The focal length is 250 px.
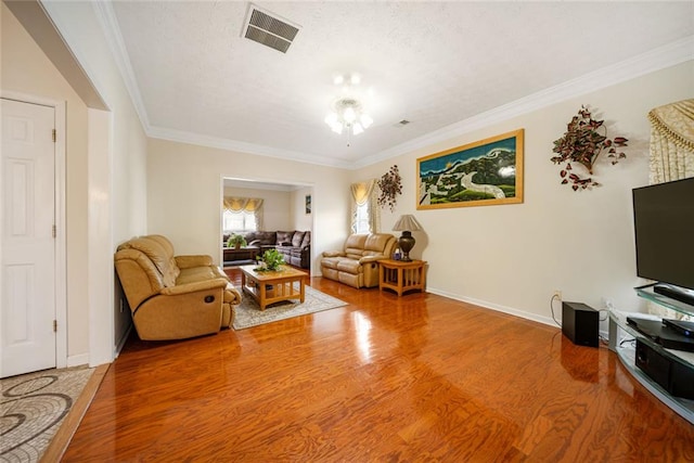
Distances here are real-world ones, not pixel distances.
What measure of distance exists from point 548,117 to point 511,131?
394 millimetres

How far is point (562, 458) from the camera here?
1.24 m

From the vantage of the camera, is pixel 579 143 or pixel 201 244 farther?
pixel 201 244

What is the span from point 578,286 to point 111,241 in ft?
15.0

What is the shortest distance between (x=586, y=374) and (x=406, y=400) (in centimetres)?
150

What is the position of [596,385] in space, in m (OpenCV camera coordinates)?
(1.82, 1.12, 1.82)

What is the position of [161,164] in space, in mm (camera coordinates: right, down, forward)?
(-3092, -1118, 4145)

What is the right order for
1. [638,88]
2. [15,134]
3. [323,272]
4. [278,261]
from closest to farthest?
[15,134] → [638,88] → [278,261] → [323,272]

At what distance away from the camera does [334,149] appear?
16.9ft

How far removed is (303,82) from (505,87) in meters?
2.30

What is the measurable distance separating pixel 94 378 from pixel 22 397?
33 cm

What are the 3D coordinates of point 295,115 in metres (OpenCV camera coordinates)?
(-0.73, -1.66, 3.56)

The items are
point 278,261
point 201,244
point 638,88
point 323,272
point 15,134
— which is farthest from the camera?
point 323,272

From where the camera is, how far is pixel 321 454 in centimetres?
125

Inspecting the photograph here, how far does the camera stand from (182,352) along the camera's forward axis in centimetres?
228

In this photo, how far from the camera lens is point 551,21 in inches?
75.1

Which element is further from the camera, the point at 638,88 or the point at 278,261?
the point at 278,261

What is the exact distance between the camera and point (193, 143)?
172 inches

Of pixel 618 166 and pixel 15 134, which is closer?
pixel 15 134

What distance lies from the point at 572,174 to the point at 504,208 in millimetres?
776

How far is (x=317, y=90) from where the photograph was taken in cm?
288

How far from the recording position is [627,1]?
176 cm

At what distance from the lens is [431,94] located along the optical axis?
2996 millimetres
